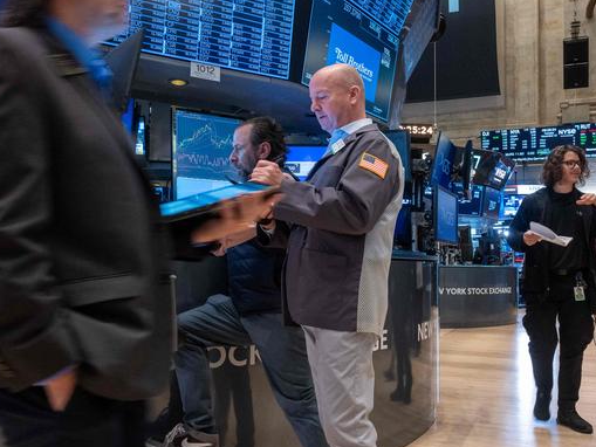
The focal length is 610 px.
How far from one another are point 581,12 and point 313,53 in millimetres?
14796

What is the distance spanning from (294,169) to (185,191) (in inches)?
51.9

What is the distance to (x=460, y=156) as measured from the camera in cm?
863

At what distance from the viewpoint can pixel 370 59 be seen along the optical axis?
5.02 meters

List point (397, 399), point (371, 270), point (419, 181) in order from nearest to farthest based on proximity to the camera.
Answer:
point (371, 270) < point (397, 399) < point (419, 181)

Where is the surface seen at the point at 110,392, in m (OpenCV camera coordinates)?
(-0.26, 0.24, 0.86)

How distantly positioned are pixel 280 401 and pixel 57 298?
5.87 ft

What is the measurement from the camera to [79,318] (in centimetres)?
84

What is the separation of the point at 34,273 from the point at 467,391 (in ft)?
15.7

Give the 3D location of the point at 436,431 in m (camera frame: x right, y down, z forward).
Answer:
(0.87, 1.31, 3.86)

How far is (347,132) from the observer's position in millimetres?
2148

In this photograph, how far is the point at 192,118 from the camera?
3.72 meters

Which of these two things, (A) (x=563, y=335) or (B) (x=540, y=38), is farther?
(B) (x=540, y=38)

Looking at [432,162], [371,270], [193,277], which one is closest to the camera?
[371,270]

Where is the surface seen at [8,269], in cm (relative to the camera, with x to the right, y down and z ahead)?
(-37, 6, 78)

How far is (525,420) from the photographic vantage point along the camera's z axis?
4.10 meters

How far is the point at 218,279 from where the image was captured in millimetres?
2738

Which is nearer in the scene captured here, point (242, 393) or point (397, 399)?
point (242, 393)

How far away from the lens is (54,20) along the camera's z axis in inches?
37.8

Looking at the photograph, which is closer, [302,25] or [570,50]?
[302,25]

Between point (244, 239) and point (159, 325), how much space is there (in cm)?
96

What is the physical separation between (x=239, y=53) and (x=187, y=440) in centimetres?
252

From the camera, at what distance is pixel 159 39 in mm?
3699
